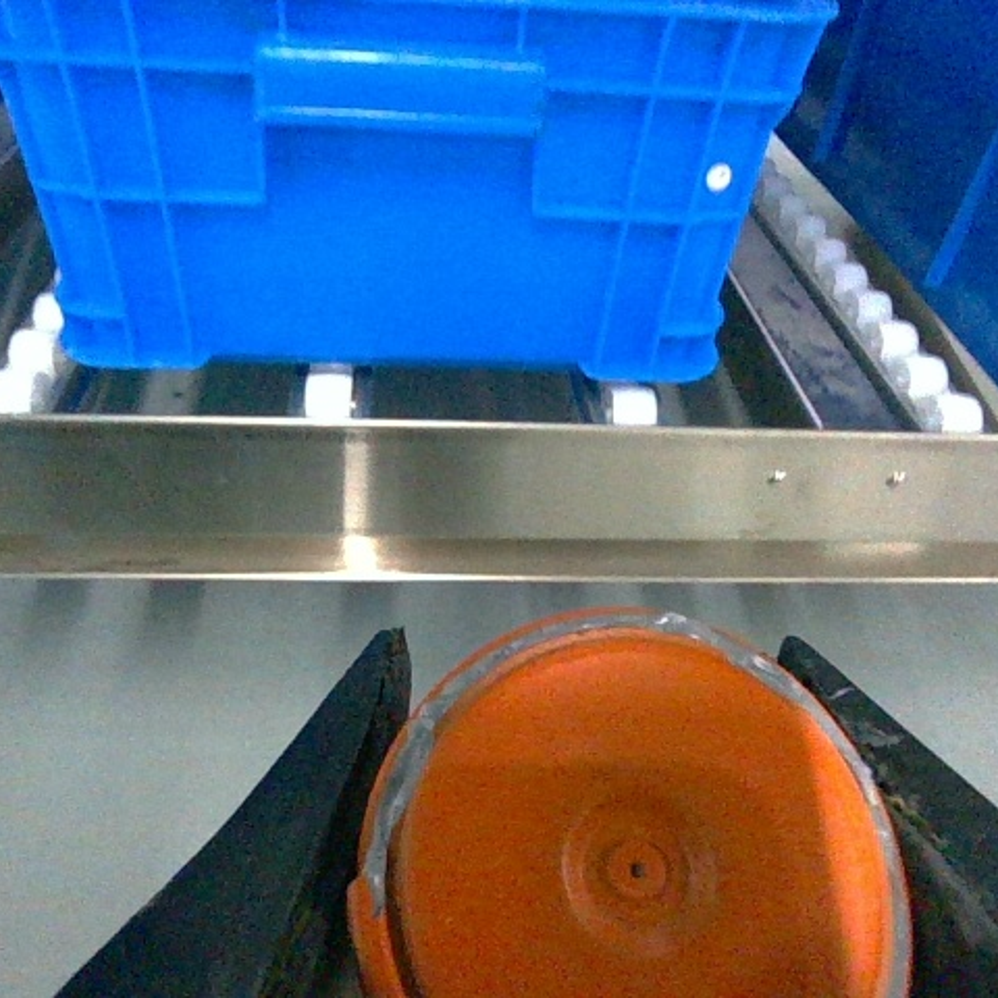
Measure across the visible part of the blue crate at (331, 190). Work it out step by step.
Real span ≈ 28.1 cm
Edge pixels: (36, 190), (751, 190)
Apparent span = 751 − 36 = 715 px
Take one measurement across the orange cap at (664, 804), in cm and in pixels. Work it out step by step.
Real span ≈ 4.2 cm
Edge pixels: (371, 804), (880, 804)
Apparent span = 880 − 371 = 509 px
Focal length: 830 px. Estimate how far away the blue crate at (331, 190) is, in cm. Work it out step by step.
Distance from the camera = focal length × real span ÷ apparent span = 830 × 28.1 ÷ 715 = 32.6 cm
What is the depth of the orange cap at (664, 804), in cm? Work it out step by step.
Distance from the camera = focal length × real span ÷ apparent span = 830 × 4.2 ÷ 509 = 6.8 cm
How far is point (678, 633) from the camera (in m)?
0.072
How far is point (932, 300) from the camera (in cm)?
48.8
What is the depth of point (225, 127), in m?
0.301
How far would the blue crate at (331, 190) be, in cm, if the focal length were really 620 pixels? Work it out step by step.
Distance from the camera = focal length × real span ÷ apparent span = 620 × 28.1 ÷ 715 = 24.4 cm
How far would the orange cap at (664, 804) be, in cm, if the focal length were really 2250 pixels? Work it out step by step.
Distance from the camera = focal length × real span ÷ apparent span = 2250 × 4.2 ÷ 509 = 18.6 cm
